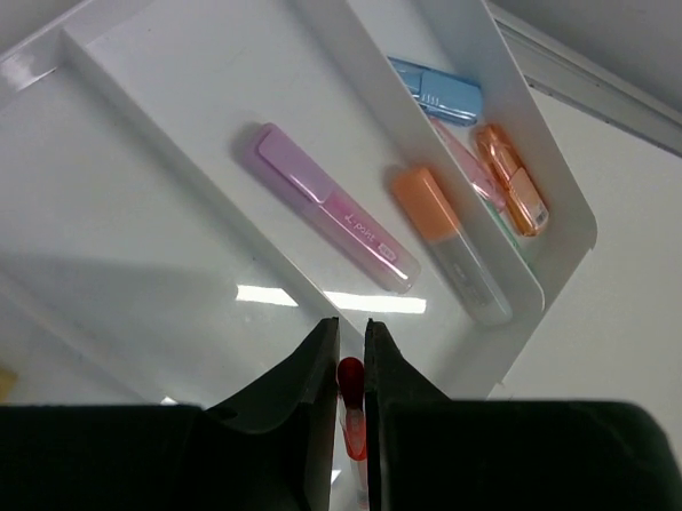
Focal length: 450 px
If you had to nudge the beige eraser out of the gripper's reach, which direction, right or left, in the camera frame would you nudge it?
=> left
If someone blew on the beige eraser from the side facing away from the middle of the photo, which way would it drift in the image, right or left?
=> right
